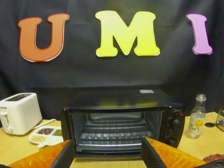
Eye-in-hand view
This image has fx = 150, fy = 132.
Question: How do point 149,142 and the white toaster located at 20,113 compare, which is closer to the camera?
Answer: point 149,142

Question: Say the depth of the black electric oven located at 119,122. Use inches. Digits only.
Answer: 21.9

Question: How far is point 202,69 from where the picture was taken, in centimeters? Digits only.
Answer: 72.5

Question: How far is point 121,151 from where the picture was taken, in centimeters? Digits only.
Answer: 37.8

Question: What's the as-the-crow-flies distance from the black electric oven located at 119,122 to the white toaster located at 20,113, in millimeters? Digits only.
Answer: 391

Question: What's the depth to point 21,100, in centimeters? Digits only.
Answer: 49.2

